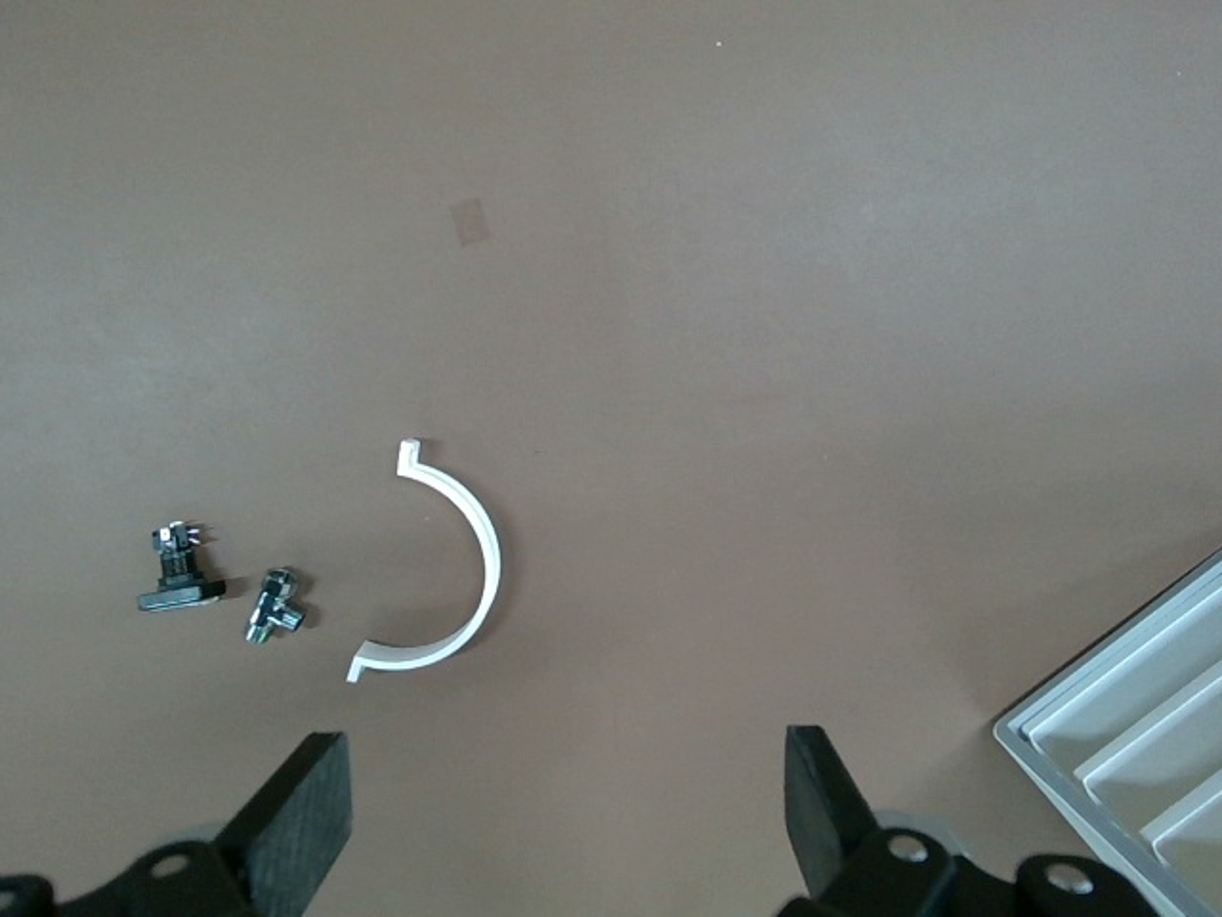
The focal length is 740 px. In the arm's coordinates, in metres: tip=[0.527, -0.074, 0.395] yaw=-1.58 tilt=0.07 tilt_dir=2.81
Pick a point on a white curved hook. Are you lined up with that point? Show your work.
White curved hook: pixel (384, 658)
Spot straight below the gripper: (615, 468)
Offset right in the image ≈ -0.181 m
Offset up in the image ≈ -0.145 m
Image right, in the arm's axes = (cos(yaw), sin(yaw)) = (cos(-1.58), sin(-1.58)) = (-0.009, -1.000)
Image up, in the arm's axes = (-sin(yaw), cos(yaw)) = (1.000, -0.009)
Move = offset right · image right + offset up · image up = -0.181 · (-0.009, -1.000) + (-0.145) · (1.000, -0.009) = (-0.143, 0.182) m
Goal = tip + move = (0.527, -0.074) + (-0.143, 0.182) = (0.384, 0.108) m
Distance to move = √((-0.143)² + 0.182²) = 0.231 m
Lined up (within 0.02 m)? 0.231 ≥ 0.02, so no
